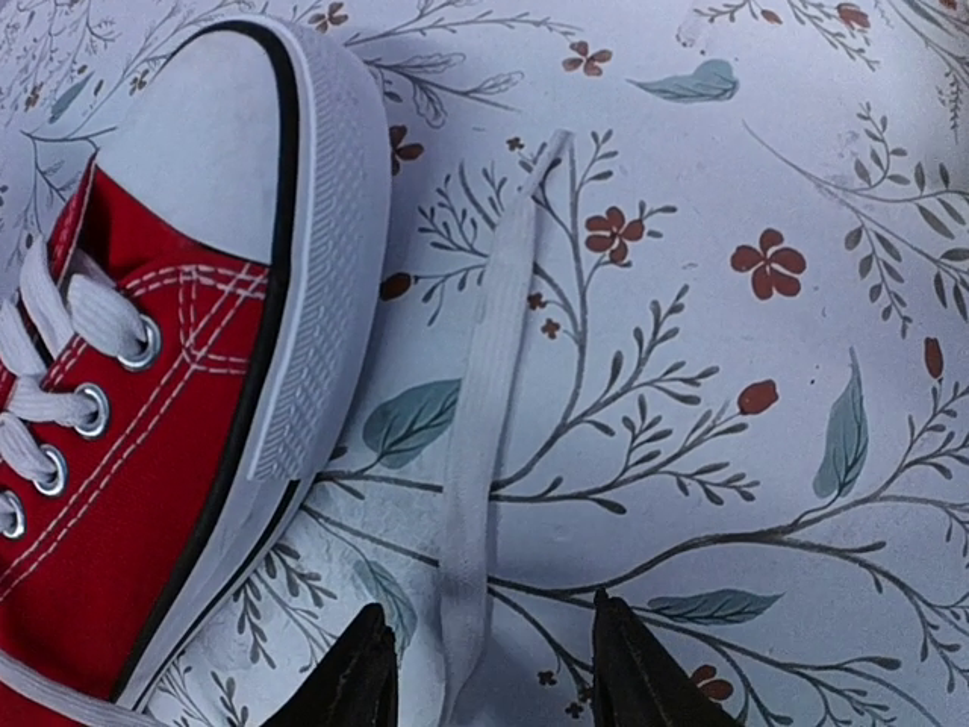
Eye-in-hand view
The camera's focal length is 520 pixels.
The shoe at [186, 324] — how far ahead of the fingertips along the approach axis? 10 mm
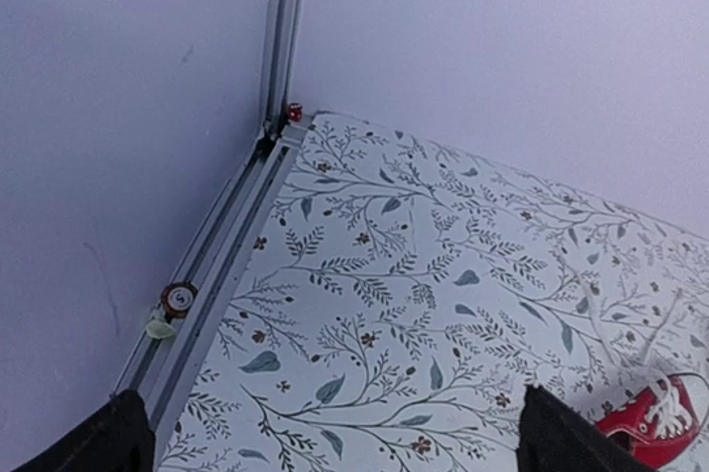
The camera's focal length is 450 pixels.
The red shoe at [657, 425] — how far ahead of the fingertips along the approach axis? 114 mm
